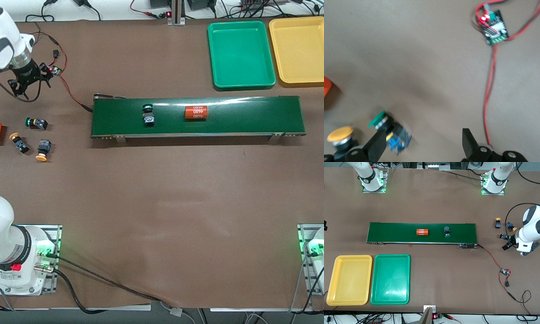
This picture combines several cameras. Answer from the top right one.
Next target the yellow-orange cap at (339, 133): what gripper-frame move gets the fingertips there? 0.167 metres left, then 0.041 metres down, then 0.076 metres forward
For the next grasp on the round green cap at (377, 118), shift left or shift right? Left
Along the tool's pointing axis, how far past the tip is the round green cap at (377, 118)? Approx. 0.068 metres
